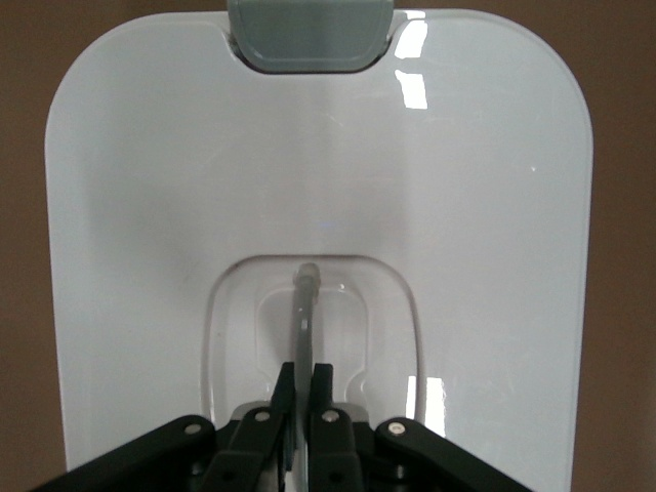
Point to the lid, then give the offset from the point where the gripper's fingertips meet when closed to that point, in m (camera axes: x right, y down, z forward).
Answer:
(319, 154), offset (0.006, -0.100, -0.007)

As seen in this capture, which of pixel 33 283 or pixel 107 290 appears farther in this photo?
pixel 33 283

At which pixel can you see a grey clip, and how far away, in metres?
(309, 35), 0.147 metres

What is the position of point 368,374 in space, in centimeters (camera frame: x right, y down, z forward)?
(1.6, 5.2, 16.7)

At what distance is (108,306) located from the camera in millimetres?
167

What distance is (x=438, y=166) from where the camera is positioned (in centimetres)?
15.6

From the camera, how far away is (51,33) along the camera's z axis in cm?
32.3

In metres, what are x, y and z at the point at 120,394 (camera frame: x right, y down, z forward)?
(-0.093, 0.063, 0.173)

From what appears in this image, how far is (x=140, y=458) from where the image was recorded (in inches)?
3.85

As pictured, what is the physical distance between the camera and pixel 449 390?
167mm

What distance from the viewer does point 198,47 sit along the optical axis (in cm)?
15.3

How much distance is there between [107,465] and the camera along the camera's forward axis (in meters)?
0.10

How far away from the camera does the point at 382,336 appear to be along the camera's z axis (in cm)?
16.5

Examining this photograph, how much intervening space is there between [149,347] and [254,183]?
84 millimetres

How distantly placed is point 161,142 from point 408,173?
100 mm

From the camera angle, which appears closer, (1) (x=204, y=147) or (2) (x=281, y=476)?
(2) (x=281, y=476)

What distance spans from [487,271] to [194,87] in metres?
0.14

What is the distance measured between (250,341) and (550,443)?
13.7 cm
